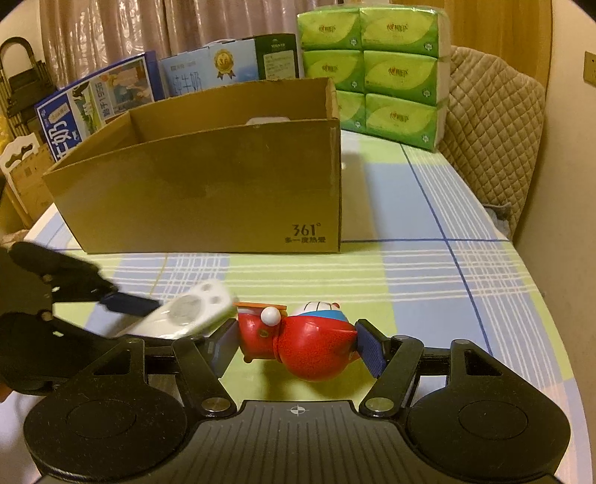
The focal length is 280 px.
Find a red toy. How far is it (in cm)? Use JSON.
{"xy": [313, 341], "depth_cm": 11.5}
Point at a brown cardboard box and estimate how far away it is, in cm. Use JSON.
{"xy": [178, 175], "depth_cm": 20.8}
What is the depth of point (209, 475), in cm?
3.6
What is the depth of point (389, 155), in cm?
40.5
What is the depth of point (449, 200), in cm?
31.1
